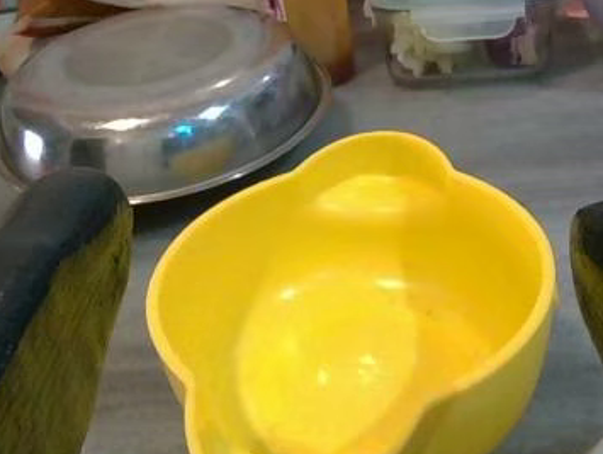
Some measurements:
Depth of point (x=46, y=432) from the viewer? approximately 7.3cm
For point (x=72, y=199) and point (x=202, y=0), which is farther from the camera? point (x=202, y=0)
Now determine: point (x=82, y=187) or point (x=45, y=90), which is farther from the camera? point (x=45, y=90)
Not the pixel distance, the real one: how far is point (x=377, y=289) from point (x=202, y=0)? approximately 24.6cm
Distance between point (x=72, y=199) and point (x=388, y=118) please approximately 30.2cm
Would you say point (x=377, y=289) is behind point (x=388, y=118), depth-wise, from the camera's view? no
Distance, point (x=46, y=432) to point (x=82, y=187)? approximately 3.1cm
